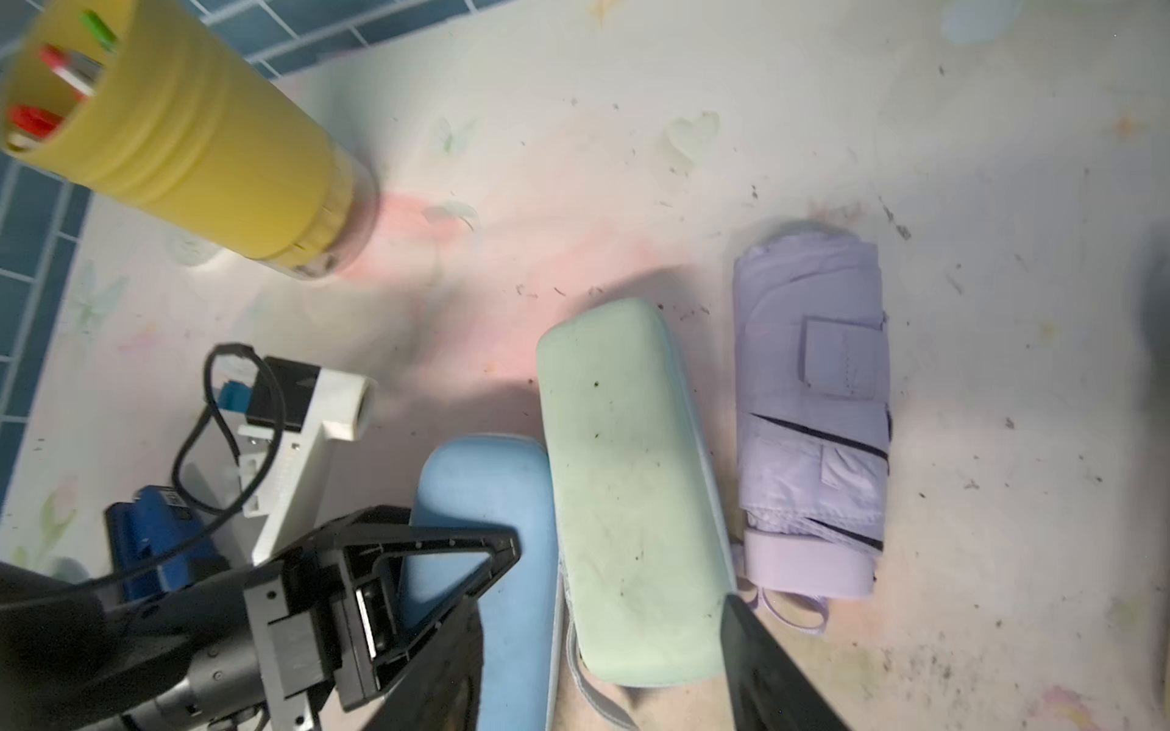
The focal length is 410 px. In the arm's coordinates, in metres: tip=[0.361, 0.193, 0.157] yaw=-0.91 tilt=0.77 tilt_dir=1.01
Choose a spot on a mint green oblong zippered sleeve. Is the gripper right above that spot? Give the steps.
Mint green oblong zippered sleeve: at (626, 494)
Spot straight below the gripper: (662, 555)
Gap right in the picture ≈ -0.017 m
Gap up in the picture ≈ 0.024 m
Picture right, in the arm's axes = (cos(yaw), sin(yaw)) = (cos(-0.91), sin(-0.91)) = (0.614, -0.790)
Picture up, in the arm's axes = (-sin(yaw), cos(yaw)) = (0.790, 0.614)
Move = gap right · picture right + gap up · picture up = -0.017 · (0.614, -0.790) + 0.024 · (0.790, 0.614) = (0.009, 0.028) m
Target = tip + move = (0.361, 0.193) + (0.009, 0.028) = (0.370, 0.221) m
Length of the move = √(0.009² + 0.028²) = 0.029 m
Lined up (within 0.02 m)? 0.029 ≥ 0.02, so no
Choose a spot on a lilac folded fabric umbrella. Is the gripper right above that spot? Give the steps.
Lilac folded fabric umbrella: at (815, 418)
Spot straight below the gripper: (662, 555)
Gap right in the picture ≈ 0.069 m
Gap up in the picture ≈ 0.056 m
Picture right, in the arm's axes = (cos(yaw), sin(yaw)) = (cos(-0.91), sin(-0.91)) = (0.614, -0.790)
Picture up, in the arm's axes = (-sin(yaw), cos(yaw)) = (0.790, 0.614)
Move = gap right · picture right + gap up · picture up = 0.069 · (0.614, -0.790) + 0.056 · (0.790, 0.614) = (0.087, -0.020) m
Target = tip + move = (0.361, 0.193) + (0.087, -0.020) = (0.448, 0.173) m
Length of the move = √(0.087² + (-0.020)²) = 0.089 m
Lined up (within 0.02 m)? 0.089 ≥ 0.02, so no
